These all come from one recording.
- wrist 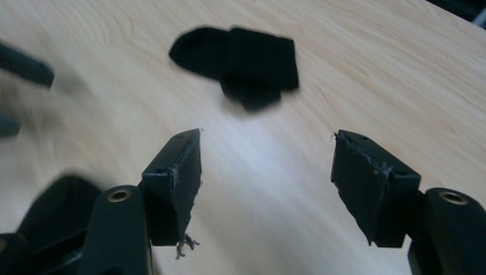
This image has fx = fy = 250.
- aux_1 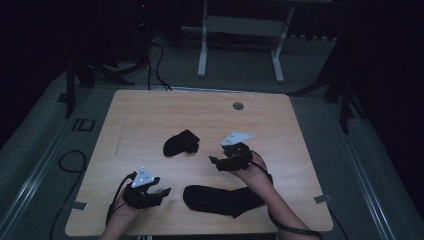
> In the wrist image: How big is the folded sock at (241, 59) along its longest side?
I make the folded sock at (241, 59) about 13.9 centimetres.
